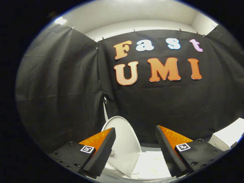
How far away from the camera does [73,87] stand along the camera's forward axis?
837 millimetres

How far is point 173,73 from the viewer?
0.888 meters

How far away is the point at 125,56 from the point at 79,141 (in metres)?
1.455

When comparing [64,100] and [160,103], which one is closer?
[64,100]

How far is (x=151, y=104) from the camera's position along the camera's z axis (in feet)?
3.320

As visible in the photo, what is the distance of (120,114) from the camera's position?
50.07 inches

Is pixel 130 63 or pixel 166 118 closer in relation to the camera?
pixel 166 118

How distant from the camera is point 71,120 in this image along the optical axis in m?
0.744

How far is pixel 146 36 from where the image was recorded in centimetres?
104.2

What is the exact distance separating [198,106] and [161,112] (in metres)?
0.550

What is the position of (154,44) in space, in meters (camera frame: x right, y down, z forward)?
(0.453, -0.831, 0.990)

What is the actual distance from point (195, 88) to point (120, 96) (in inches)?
42.09

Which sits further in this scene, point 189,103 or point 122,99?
point 122,99

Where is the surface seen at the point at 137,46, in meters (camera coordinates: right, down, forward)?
(0.205, -0.782, 1.083)

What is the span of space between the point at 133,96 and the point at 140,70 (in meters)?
0.422

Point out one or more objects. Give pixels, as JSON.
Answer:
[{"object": "toilet lid", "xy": [123, 142]}, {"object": "toilet bowl", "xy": [152, 165]}]

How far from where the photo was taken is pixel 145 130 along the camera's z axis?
1077mm

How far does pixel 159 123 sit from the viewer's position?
38.40 inches
